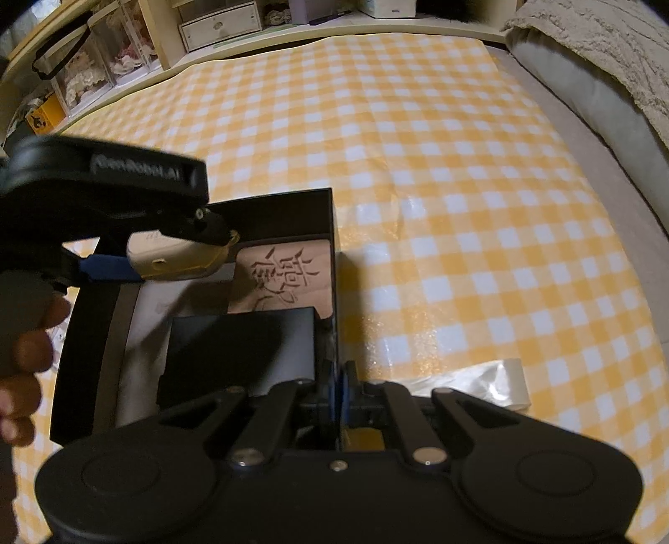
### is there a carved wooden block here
Yes.

